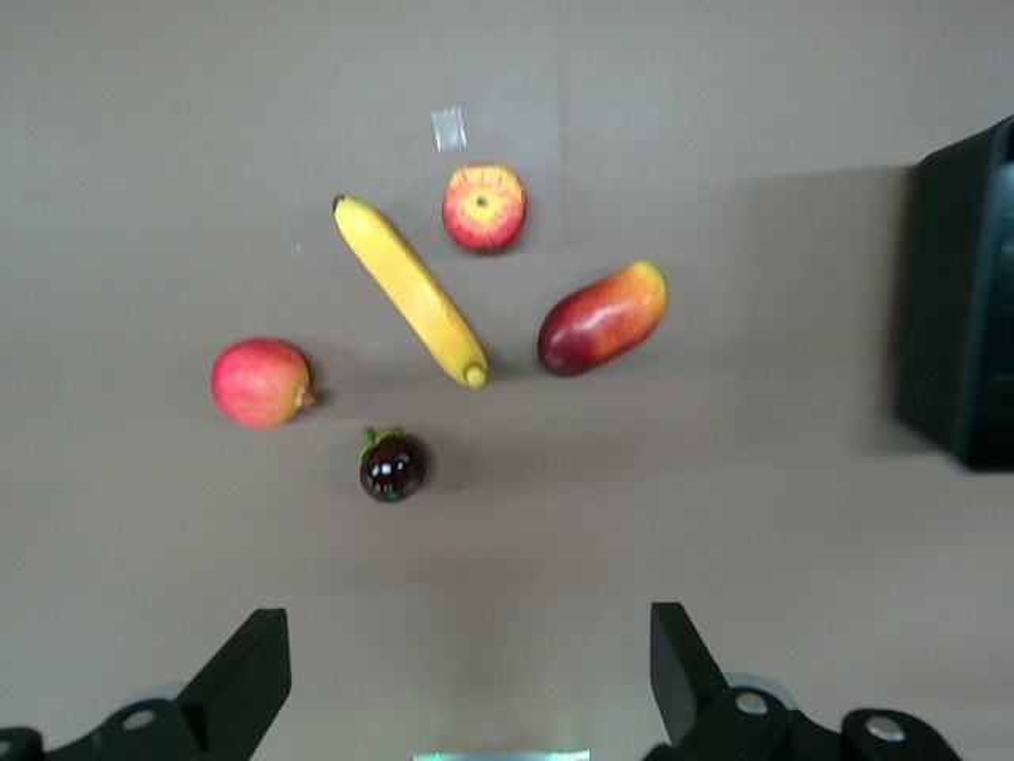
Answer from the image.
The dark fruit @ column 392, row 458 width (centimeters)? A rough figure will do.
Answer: 6 centimeters
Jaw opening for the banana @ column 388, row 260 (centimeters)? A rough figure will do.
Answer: 4 centimeters
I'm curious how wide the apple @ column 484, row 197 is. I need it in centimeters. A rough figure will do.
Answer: 6 centimeters
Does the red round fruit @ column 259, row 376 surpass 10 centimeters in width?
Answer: No
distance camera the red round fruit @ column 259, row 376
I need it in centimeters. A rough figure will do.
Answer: 50 centimeters
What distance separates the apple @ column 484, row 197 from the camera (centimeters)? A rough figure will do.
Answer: 46 centimeters
